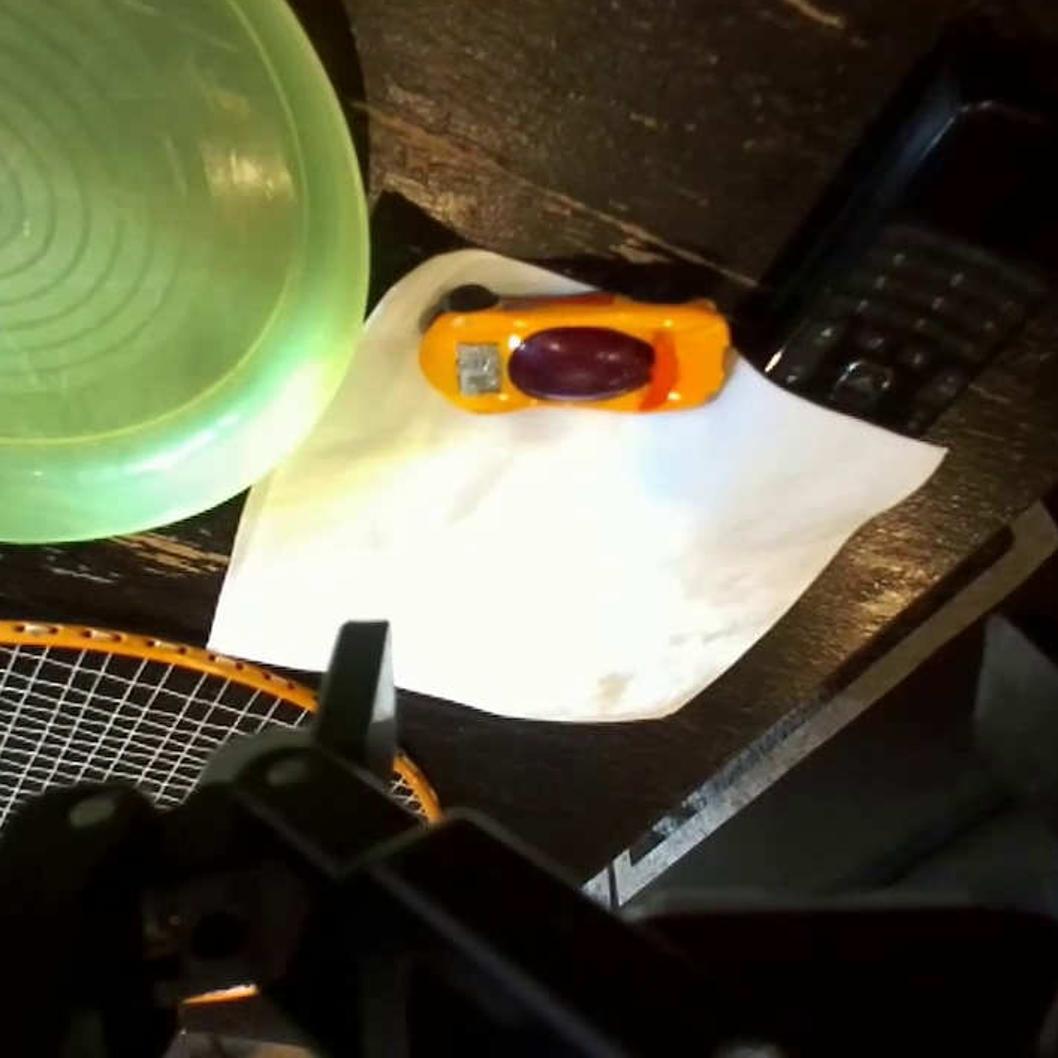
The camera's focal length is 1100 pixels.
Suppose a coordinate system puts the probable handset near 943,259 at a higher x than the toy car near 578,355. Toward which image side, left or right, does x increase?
Right
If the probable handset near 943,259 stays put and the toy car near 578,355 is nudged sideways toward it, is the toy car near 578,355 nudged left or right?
Right
